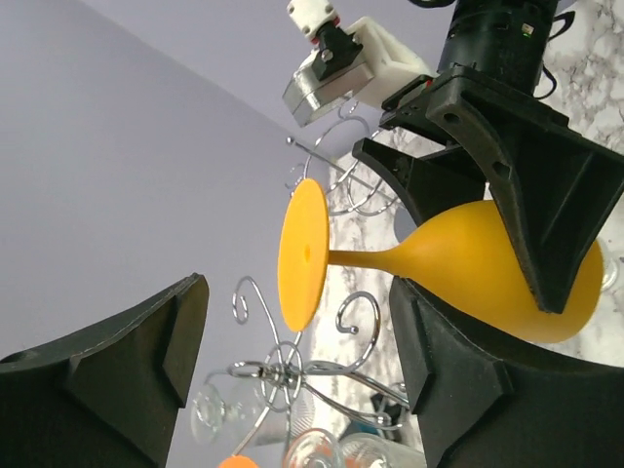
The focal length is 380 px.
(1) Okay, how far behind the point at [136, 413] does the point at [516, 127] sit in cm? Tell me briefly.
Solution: by 7.8 centimeters
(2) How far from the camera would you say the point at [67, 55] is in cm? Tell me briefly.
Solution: 68.4 centimeters, roughly.
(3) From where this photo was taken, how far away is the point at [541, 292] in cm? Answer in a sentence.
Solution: It's 18.8 centimeters away.
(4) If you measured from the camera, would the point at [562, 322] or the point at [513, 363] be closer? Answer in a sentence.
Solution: The point at [513, 363] is in front.
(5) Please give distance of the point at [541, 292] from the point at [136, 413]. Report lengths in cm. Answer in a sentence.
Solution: My estimate is 18.4 centimeters.
